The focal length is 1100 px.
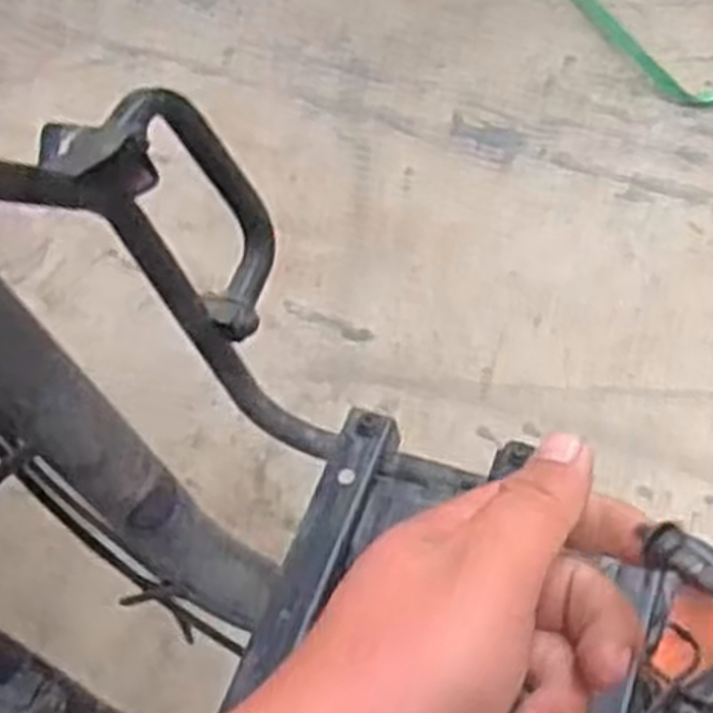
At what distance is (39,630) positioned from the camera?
2.910ft

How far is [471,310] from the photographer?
1035 millimetres

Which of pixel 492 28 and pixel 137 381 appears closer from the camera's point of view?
pixel 137 381

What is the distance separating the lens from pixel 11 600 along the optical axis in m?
0.903

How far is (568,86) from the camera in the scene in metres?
1.170

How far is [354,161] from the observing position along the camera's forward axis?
114.2 cm

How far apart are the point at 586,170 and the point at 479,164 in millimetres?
111

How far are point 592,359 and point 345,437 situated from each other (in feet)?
1.316

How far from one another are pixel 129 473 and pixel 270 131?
0.680 m

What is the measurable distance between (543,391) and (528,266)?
0.139 metres

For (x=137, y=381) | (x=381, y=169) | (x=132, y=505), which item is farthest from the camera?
(x=381, y=169)

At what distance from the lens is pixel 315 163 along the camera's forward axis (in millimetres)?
1143

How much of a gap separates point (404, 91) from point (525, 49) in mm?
144

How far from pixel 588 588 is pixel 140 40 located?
1.046m

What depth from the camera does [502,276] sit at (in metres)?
1.052

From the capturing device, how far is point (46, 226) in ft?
3.689

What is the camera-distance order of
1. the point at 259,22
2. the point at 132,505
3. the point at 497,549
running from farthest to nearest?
the point at 259,22, the point at 132,505, the point at 497,549

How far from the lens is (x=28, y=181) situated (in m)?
0.508

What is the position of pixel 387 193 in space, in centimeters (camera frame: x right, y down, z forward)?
(3.2, -16.7, 112.0)

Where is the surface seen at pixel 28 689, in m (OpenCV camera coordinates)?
(-0.151, 0.153, 0.528)

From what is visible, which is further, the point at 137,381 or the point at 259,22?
the point at 259,22

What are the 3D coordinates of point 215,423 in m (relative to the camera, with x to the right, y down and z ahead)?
(-0.125, 0.059, 0.987)

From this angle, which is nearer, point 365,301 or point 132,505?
point 132,505
